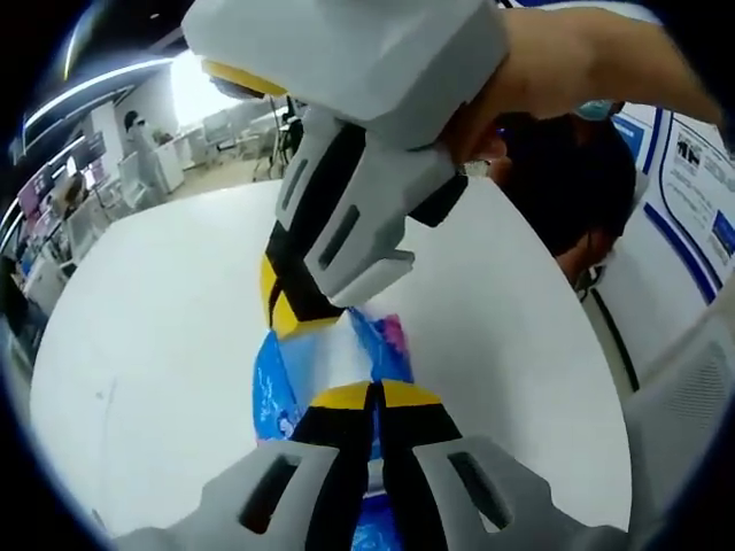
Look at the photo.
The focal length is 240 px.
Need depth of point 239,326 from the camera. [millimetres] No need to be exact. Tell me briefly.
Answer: Maybe 206mm.
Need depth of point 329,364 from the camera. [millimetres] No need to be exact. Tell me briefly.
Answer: Maybe 184mm.
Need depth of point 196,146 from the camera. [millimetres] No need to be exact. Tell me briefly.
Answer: Maybe 2895mm.
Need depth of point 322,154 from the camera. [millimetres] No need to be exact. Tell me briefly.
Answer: Maybe 91mm.
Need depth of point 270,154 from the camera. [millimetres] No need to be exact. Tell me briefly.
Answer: Maybe 1848mm.
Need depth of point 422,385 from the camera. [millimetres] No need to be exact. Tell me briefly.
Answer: Maybe 171mm.
